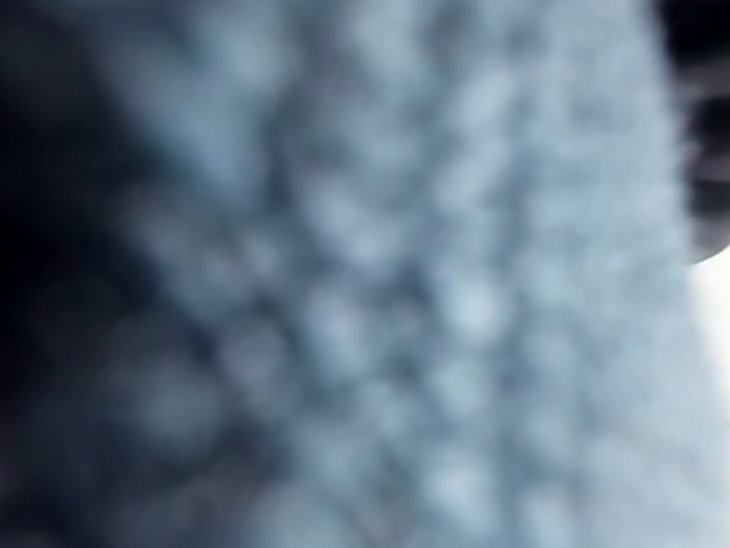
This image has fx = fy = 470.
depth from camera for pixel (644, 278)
5.5cm.

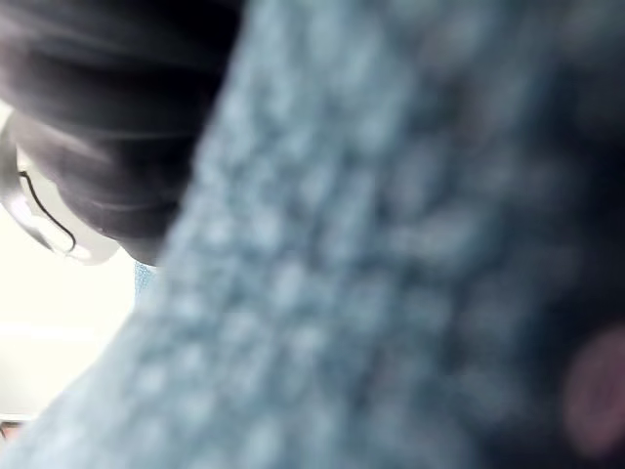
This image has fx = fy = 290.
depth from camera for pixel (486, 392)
3.9cm.

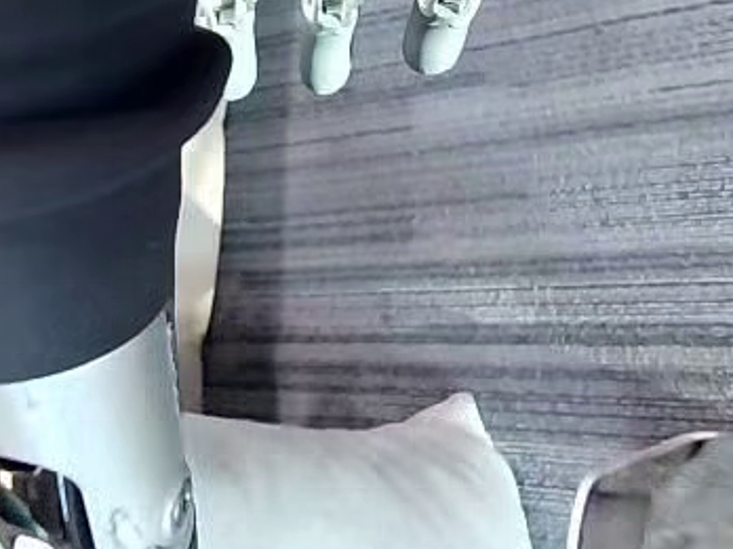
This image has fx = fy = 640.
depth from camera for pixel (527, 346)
51.8cm.

